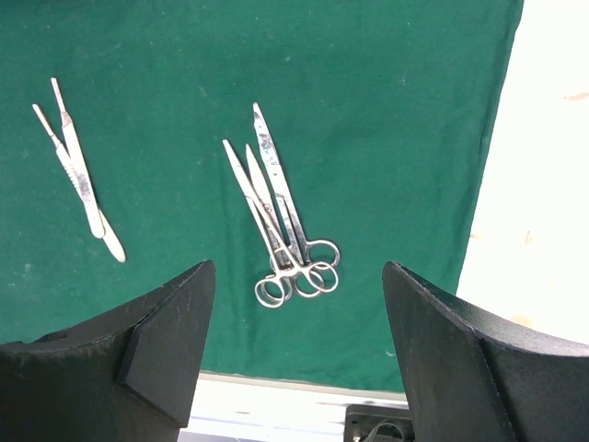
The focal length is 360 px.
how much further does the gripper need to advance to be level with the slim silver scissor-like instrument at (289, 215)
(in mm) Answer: 98 mm
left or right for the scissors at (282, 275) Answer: Left
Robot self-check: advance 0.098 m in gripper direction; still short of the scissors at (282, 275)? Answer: No
